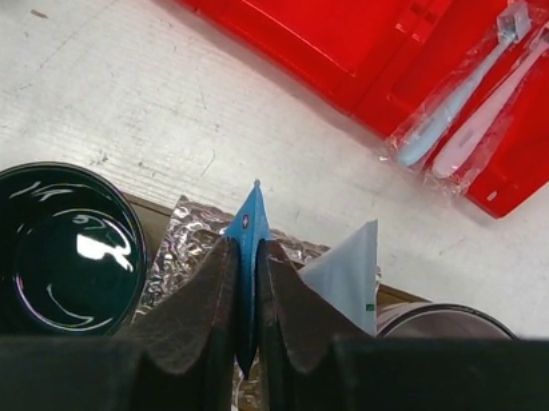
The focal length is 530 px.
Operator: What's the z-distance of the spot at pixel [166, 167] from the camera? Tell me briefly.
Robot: I'd say 34.8 cm.
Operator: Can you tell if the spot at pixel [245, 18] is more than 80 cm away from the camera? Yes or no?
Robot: No.
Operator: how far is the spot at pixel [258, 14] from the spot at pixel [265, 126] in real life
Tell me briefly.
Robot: ~7.5 cm
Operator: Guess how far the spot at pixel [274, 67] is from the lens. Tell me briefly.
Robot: That's 36.9 cm.
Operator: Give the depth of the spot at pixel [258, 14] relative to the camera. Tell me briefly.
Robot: 32.3 cm or so.
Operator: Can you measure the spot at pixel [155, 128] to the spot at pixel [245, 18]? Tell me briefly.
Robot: Roughly 9.4 cm.
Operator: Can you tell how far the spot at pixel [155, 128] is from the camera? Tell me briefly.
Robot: About 35.1 cm.
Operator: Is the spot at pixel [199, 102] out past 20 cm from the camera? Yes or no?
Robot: Yes.
